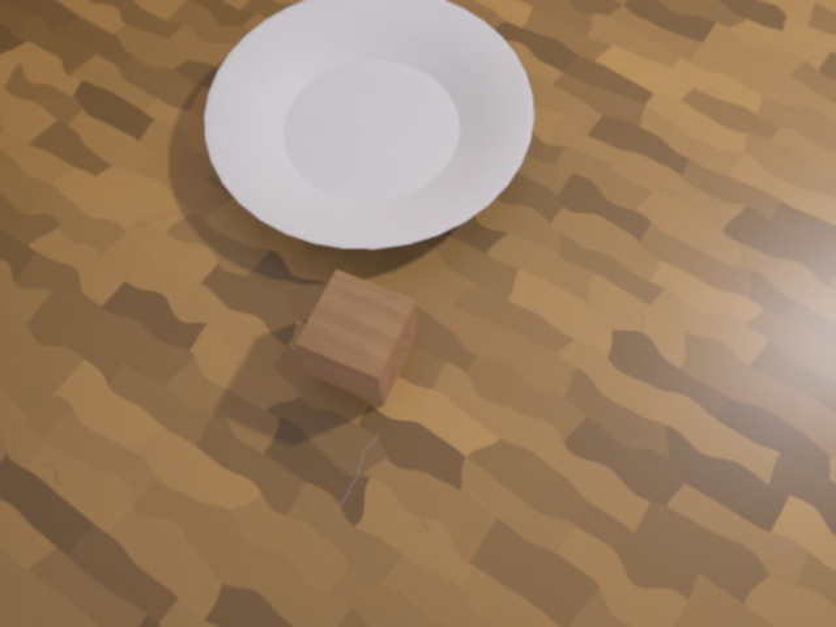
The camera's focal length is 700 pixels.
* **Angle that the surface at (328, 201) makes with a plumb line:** 63°
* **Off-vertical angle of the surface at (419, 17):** 64°
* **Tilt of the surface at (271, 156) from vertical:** 62°
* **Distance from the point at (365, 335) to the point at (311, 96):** 14.9 centimetres
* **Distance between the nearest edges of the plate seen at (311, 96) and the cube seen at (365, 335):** 1.8 centimetres
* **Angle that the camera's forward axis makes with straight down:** 24°
